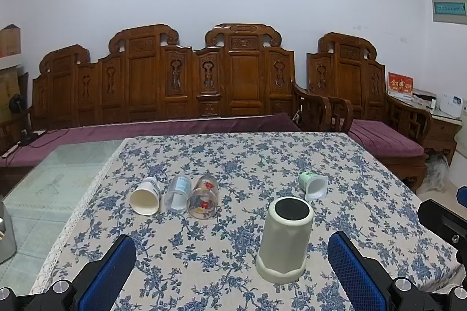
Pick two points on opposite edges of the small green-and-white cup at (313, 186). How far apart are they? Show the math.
Actual span: about 6.9 cm
Endpoints: (313, 173), (313, 200)
Span in the image = 200 - 173 = 27 px
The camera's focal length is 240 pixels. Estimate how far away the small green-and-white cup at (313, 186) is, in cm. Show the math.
Depth = focal length * actual span / span in the image = 240 * 6.9 / 27 = 61.3 cm
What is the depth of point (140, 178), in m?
0.668
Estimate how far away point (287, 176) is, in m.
0.692
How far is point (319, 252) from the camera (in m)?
0.432
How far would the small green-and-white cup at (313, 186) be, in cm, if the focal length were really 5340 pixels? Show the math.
Depth = focal length * actual span / span in the image = 5340 * 6.9 / 27 = 1364.7 cm
